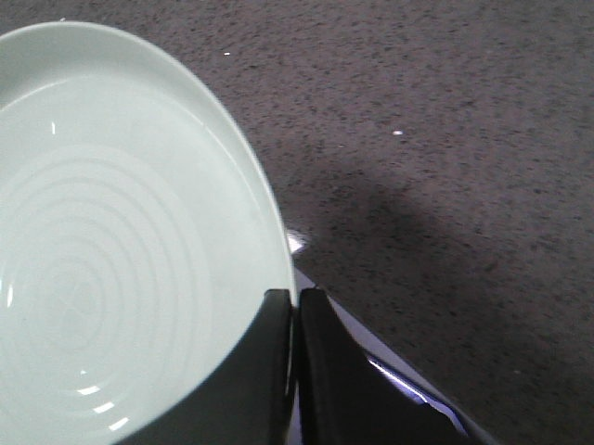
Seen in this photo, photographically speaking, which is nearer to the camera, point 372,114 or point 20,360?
point 20,360

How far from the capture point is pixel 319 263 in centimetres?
29.0

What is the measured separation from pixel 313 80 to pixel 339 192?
8.9cm

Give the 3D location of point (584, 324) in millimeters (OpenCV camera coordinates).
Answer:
(145, 60, 233)

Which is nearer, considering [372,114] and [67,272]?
[67,272]

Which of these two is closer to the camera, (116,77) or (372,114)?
(116,77)

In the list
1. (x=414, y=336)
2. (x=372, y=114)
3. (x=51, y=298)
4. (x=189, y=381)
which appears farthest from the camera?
(x=372, y=114)

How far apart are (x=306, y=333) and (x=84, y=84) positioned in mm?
122

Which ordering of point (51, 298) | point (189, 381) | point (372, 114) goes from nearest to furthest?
1. point (189, 381)
2. point (51, 298)
3. point (372, 114)

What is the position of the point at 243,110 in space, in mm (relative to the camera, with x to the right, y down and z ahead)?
(-40, -72, 342)

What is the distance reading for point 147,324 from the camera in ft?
0.47

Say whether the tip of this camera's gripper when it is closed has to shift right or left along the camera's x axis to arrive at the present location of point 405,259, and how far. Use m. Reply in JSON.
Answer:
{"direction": "right", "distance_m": 0.064}

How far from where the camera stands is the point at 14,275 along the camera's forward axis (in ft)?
0.53

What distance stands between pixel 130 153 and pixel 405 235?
175mm

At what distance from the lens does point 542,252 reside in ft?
0.82

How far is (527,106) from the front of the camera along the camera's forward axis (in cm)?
27.3

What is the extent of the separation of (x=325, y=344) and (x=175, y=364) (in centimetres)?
7.1

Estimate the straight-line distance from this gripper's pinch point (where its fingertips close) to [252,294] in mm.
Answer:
20

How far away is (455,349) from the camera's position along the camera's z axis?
249 mm

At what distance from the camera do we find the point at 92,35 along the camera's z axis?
0.501ft

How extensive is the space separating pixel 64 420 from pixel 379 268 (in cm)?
18.0

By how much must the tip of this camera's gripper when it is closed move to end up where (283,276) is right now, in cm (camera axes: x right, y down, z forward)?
(-0.4, -1.0, 1.1)

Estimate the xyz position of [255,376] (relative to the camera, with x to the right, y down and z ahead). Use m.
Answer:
(-0.007, 0.028, 0.076)

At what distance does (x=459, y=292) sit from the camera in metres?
0.26

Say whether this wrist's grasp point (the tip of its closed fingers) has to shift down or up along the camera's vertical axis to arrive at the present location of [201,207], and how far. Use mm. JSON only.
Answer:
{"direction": "up", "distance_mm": 30}

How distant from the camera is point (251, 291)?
0.14 meters

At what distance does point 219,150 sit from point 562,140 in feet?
0.69
